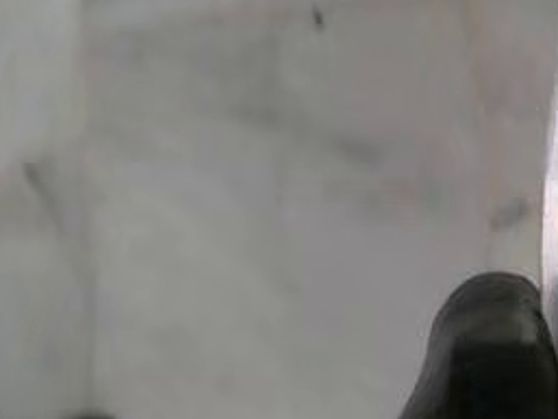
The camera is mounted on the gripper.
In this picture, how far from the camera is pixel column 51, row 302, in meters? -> ~0.747 m
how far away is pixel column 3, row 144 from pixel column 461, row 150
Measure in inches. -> ~15.0 in
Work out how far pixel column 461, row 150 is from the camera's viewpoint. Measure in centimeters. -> ~70.2 cm
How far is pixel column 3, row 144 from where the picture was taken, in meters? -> ~0.782 m
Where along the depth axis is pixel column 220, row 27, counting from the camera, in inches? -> ~29.9 in
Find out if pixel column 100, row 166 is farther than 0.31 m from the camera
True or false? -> True
